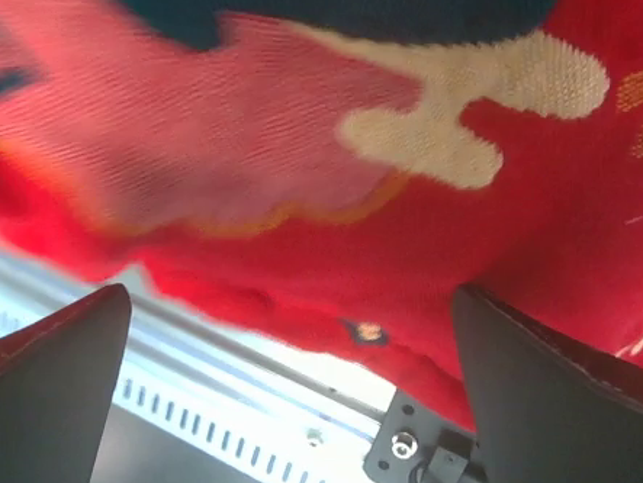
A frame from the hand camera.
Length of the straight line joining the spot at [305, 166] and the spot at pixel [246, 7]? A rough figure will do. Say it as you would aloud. Three centimetres.
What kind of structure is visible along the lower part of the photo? A pale, metal-like frame with slots
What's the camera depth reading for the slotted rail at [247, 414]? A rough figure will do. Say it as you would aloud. Thirty-four centimetres.
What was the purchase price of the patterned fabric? The purchase price of the fabric cannot be determined from the photo.
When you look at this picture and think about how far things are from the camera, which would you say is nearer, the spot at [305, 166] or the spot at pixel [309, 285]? The spot at [305, 166].
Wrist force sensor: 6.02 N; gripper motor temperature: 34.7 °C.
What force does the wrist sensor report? 6.02 N
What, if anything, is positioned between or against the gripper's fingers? A red patterned fabric lies at the gripper's fingers, although whether it is firmly held is unclear.
